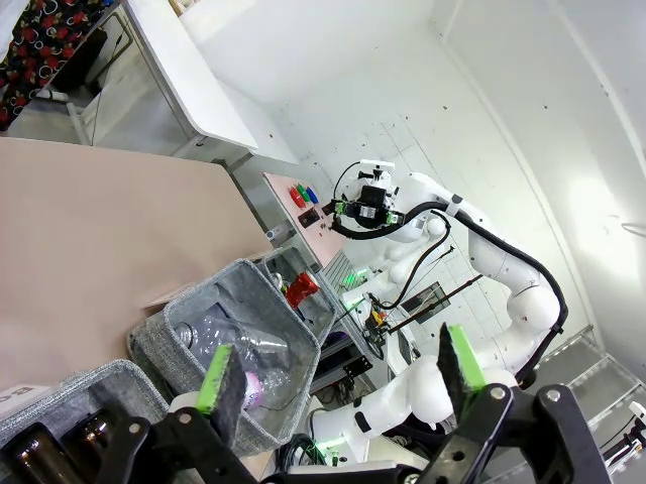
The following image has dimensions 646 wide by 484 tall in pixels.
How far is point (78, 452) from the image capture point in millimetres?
241

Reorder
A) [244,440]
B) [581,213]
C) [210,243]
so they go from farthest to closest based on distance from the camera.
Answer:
[581,213] → [210,243] → [244,440]

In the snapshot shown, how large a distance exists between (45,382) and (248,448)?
24.1 cm

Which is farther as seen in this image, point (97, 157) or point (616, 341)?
point (616, 341)

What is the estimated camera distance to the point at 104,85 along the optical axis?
1757 mm

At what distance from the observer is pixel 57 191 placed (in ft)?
1.337

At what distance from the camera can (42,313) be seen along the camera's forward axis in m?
0.307

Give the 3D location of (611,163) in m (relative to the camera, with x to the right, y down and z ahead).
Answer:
(1.954, -0.571, 1.890)

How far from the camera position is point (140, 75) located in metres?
1.671

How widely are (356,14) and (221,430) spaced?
2.846 meters

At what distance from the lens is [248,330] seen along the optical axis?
64.2 cm

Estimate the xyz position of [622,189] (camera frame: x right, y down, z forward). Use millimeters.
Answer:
(2047, -403, 1885)

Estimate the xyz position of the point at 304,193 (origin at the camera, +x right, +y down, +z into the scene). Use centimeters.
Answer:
(-13.0, -37.1, 245.7)

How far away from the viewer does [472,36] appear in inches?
103.22

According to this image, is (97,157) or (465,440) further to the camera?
(97,157)

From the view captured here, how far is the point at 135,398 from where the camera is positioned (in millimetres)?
302

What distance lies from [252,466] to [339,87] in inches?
146.47

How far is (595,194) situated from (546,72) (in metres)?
1.012

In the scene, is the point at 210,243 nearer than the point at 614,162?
Yes

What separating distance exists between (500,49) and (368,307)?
226.6 cm

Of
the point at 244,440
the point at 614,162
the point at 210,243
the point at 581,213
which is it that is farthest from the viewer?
the point at 581,213

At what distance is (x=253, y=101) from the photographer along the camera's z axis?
2891 millimetres

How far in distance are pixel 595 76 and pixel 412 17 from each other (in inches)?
72.24
